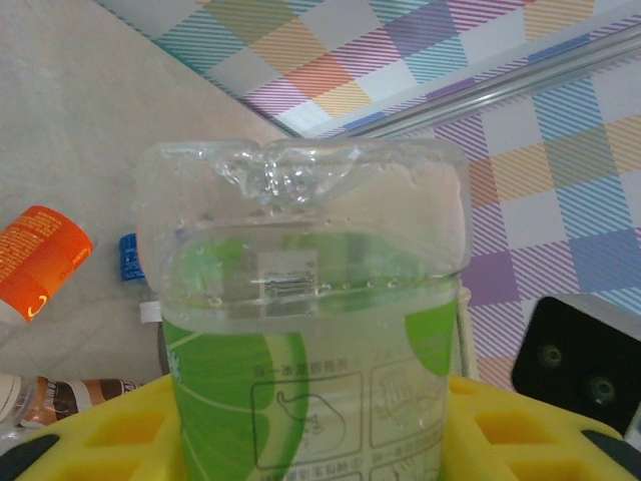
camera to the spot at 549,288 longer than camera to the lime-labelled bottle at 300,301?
Yes
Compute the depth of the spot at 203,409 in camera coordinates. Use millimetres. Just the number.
60
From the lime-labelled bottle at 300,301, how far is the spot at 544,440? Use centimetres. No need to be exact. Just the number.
5
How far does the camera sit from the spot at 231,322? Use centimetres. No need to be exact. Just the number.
6
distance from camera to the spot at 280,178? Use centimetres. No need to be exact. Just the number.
6
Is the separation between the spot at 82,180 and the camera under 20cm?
No
